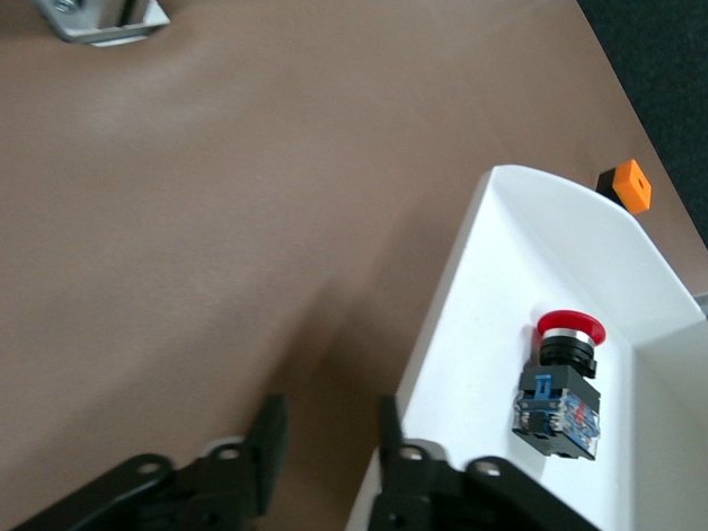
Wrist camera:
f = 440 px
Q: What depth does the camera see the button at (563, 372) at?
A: 23.7 cm.
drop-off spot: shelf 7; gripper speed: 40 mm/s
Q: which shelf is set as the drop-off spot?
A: the drop-off spot is shelf 7.
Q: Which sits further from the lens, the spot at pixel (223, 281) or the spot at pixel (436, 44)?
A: The spot at pixel (436, 44).
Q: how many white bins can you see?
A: there is one white bin.
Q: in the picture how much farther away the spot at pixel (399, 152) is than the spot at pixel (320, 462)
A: 16.4 cm.
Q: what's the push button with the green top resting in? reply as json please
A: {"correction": "the push button's top is red, not green", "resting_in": "a white bin"}
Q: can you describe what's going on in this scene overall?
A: a black two-fingered gripper reaches in from the bottom of the view over a brown surface. on the right is a white bin with a red-topped push button inside, and a small orange and black object sits just behind it. part of a metal object shows at the top left, and there's a dark area at the top right.
